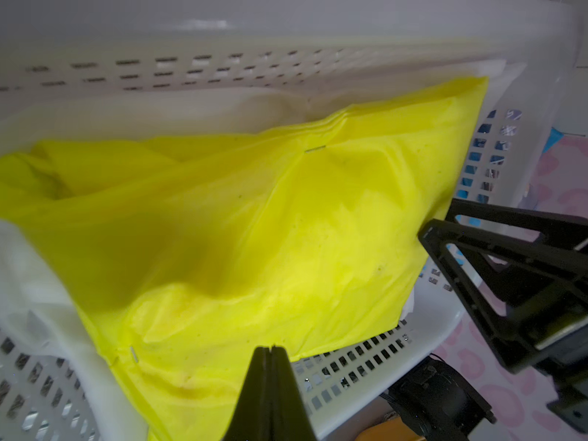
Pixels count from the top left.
Estimate the camera's range to the small metal staple at (315, 149). Use cm. A rough figure will do. Leave out the unit.
13
At what distance from the camera does the spot at (11, 45) appear (cm)? A rough figure will do. Leave out the unit.
6
What's the camera's distance to the spot at (101, 155) (cm)? A rough figure will do. Leave out the unit.
10
Identify whichever of the spot at (289, 336) and the spot at (201, 351) lies farther from the camera.
spot at (289, 336)
Depth estimate for the spot at (223, 249), please. Use cm. A rough figure will do. Leave out the unit.
12
Give me the range from the camera to the spot at (289, 262). Use cm. A rough figure will do. Leave out the unit.
13
What is the Euclidean distance between the spot at (289, 336) and the small metal staple at (315, 149) (cm)? A rough figure will do. Leave out the unit.
11
What depth would a depth sensor at the camera report for the spot at (46, 387) (cm)? A rough figure will do. Leave out the unit.
12
